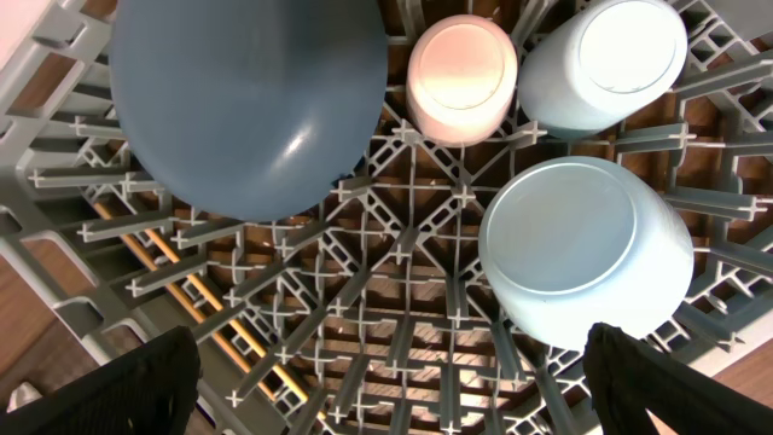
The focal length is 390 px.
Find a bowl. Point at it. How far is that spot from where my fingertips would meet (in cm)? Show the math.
Where the fingertips would meet: at (382, 359), depth ≈ 9.5 cm
Bowl: at (250, 76), depth ≈ 21.8 cm
Forward = object depth − fingertip depth = 21.8 − 9.5 = 12.3 cm
Right of the fingertips ≈ -7.4 cm
Down from the fingertips ≈ -11.3 cm
Total distance = √(forward² + right² + down²) = √(12.3² + (-7.4)² + (-11.3)²) = 18.3 cm
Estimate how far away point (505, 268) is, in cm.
22.7
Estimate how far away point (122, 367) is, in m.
0.07
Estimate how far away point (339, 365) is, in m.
0.35
